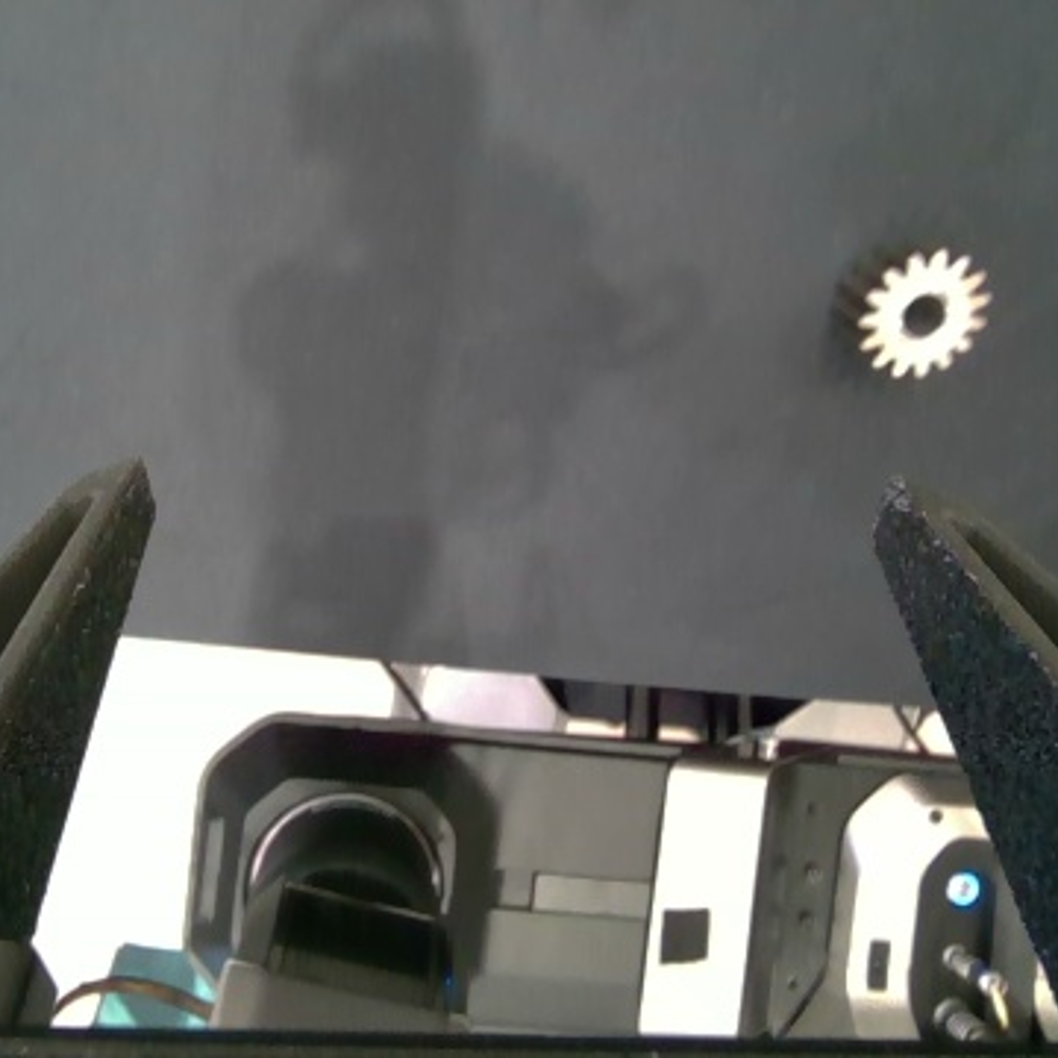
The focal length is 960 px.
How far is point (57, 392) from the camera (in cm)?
34.9
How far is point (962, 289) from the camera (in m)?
0.311
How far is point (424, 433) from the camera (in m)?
0.358
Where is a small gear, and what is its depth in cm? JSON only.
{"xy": [915, 298], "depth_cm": 32.1}
